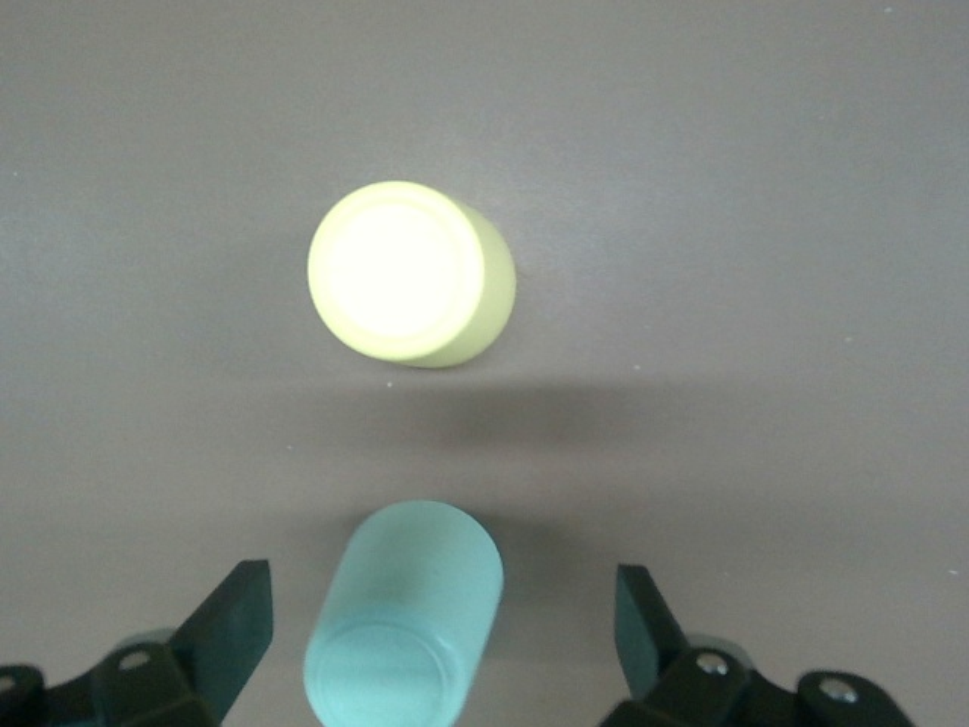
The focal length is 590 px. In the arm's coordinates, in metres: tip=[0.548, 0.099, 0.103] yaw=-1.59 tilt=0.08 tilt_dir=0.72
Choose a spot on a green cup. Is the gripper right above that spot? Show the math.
Green cup: pixel (408, 614)
Spot straight below the gripper: (475, 481)
Offset right in the picture ≈ -0.017 m
Offset up in the picture ≈ -0.021 m
Picture right, in the arm's axes = (cos(yaw), sin(yaw)) = (cos(-1.59), sin(-1.59)) = (-0.019, -1.000)
Picture up, in the arm's axes = (-sin(yaw), cos(yaw)) = (1.000, -0.019)
Move = offset right × picture right + offset up × picture up = -0.017 × (-0.019, -1.000) + (-0.021) × (1.000, -0.019) = (-0.021, 0.017) m
Goal = tip + move = (0.548, 0.099) + (-0.021, 0.017) = (0.527, 0.116) m
Distance to move = √((-0.021)² + 0.017²) = 0.027 m
Lined up (within 0.02 m)? 0.027 ≥ 0.02, so no
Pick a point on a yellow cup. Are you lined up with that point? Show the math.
Yellow cup: pixel (409, 276)
Spot straight below the gripper: (475, 481)
Offset right in the picture ≈ -0.014 m
Offset up in the picture ≈ 0.087 m
Picture right, in the arm's axes = (cos(yaw), sin(yaw)) = (cos(-1.59), sin(-1.59)) = (-0.019, -1.000)
Picture up, in the arm's axes = (-sin(yaw), cos(yaw)) = (1.000, -0.019)
Move = offset right × picture right + offset up × picture up = -0.014 × (-0.019, -1.000) + 0.087 × (1.000, -0.019) = (0.087, 0.012) m
Goal = tip + move = (0.548, 0.099) + (0.087, 0.012) = (0.635, 0.111) m
Distance to move = √(0.087² + 0.012²) = 0.088 m
Lined up (within 0.02 m)? 0.088 ≥ 0.02, so no
